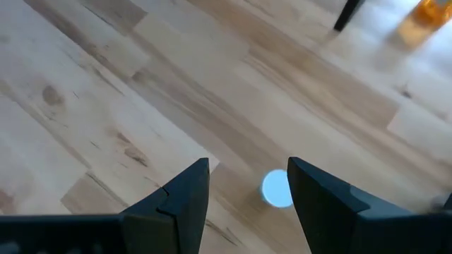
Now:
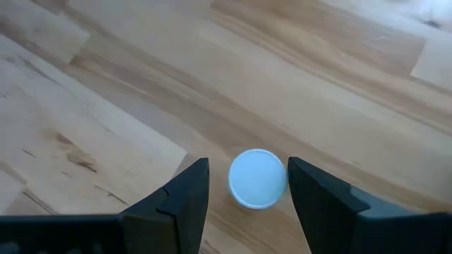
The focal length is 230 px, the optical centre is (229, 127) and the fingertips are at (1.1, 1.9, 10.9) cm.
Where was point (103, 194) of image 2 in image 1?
[151, 184]
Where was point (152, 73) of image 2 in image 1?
[197, 96]
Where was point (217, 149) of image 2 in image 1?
[242, 163]
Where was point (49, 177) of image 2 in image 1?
[109, 165]
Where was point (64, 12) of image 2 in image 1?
[130, 35]
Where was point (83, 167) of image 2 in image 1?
[137, 161]
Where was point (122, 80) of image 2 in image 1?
[173, 98]
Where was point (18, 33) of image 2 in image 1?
[91, 46]
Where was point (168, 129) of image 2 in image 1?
[206, 142]
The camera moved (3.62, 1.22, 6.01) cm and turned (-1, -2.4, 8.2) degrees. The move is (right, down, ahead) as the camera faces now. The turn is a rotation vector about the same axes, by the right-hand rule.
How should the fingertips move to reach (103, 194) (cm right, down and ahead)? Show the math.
Match in image 1: (151, 184)
Lens distortion: small
Without the rotation = (151, 184) rotated by (1, 2.4, -8.2) degrees = (170, 189)
Disparity in x = 170 - 103 = 67 px
Pixels from centre = 170 - 229 = -59 px
Depth = (focal length × move right - pixels from centre × move ahead) / disparity = (230 × 3.62 - (-59) × 6.01) / 67 = (832.6 - (-354.59)) / 67 = 1187.19 / 67 = 17.7 cm
Right of the camera = (x - centre x) × depth / focal length = (103 - 229) × 17.7 / 230 = -9.7 cm
Down from the camera = (y - centre y) × depth / focal length = (194 - 127) × 17.7 / 230 = 5.2 cm
Offset = (right, down, depth) - fingertips = (-9.7, 5.2, 17.7) - (1.1, 1.9, 10.9) = (-10.8, 3.3, 6.8) cm
If I closed now, would that point be between the fingertips? no
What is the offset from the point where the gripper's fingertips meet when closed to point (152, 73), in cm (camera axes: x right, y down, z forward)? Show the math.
Match in image 1: (197, 96)
Lens distortion: small
Without the rotation = (197, 96) rotated by (1, 2.4, -8.2) degrees = (202, 96)
Disparity in x = 202 - 152 = 50 px
Pixels from centre = 202 - 229 = -27 px
Depth = (focal length × move right - pixels from centre × move ahead) / disparity = (230 × 3.62 - (-27) × 6.01) / 50 = (832.6 - (-162.27)) / 50 = 994.87 / 50 = 19.9 cm
Right of the camera = (x - centre x) × depth / focal length = (152 - 229) × 19.9 / 230 = -6.7 cm
Down from the camera = (y - centre y) × depth / focal length = (73 - 127) × 19.9 / 230 = -4.7 cm
Offset = (right, down, depth) - fingertips = (-6.7, -4.7, 19.9) - (1.1, 1.9, 10.9) = (-7.8, -6.6, 9.0) cm
If I closed now, would that point be between the fingertips? no
